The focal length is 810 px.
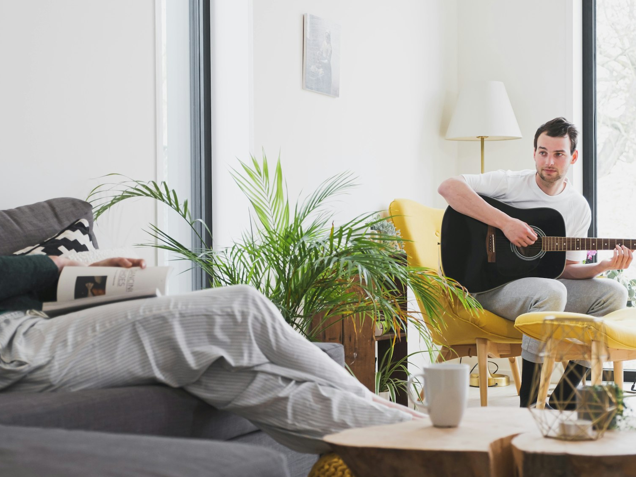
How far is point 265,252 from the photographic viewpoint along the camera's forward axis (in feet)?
7.91

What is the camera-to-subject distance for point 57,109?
2.42 meters

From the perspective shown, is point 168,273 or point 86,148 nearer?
point 168,273

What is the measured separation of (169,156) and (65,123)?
2.29 ft

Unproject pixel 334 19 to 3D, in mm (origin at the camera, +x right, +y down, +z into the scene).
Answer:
(74, -987, 3653)

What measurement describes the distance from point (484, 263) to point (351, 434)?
2.20 m

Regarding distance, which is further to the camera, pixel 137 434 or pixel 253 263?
pixel 253 263

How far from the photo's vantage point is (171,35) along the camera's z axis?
3138 millimetres

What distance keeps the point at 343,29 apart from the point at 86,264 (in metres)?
2.17

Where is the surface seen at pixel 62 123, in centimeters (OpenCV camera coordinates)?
(-77, -35, 243)

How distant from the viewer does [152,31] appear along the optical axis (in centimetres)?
276

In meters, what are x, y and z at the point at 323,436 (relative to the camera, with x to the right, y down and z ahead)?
(0.01, 0.38, 1.54)

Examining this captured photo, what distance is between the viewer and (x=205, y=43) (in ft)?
10.7

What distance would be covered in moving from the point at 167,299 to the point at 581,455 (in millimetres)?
860

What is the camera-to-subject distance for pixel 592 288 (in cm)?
342

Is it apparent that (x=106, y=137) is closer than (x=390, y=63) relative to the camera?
Yes

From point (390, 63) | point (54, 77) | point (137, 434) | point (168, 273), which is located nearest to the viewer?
point (137, 434)

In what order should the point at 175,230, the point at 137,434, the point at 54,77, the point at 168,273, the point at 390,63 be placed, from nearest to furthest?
the point at 137,434 < the point at 168,273 < the point at 54,77 < the point at 175,230 < the point at 390,63

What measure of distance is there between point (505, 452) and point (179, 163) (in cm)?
220

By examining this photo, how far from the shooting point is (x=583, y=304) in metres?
3.43

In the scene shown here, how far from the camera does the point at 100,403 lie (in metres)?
1.43

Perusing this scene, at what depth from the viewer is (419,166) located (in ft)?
14.5

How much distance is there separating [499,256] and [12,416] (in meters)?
2.42
